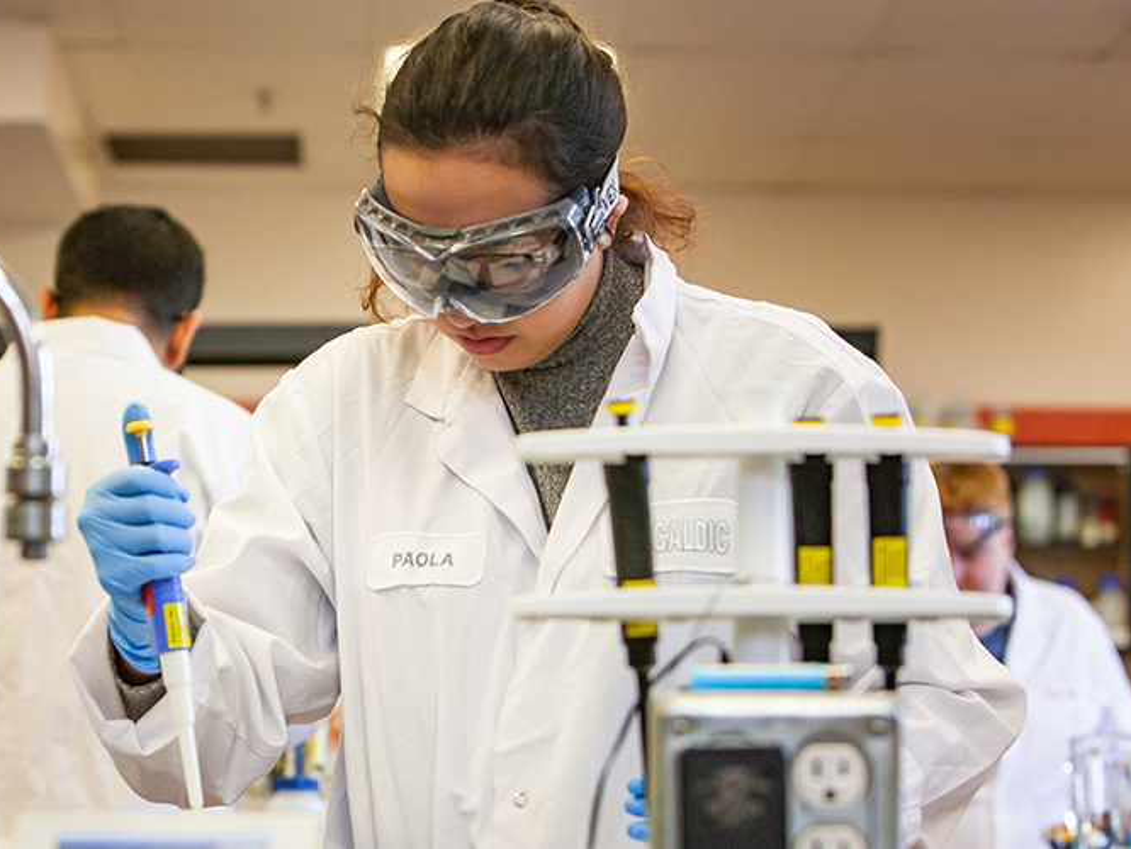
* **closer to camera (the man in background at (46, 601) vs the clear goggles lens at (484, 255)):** the clear goggles lens
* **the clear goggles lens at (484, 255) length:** 0.14 meters
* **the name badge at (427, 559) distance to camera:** 1.38 meters
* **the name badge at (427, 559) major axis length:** 0.08 meters
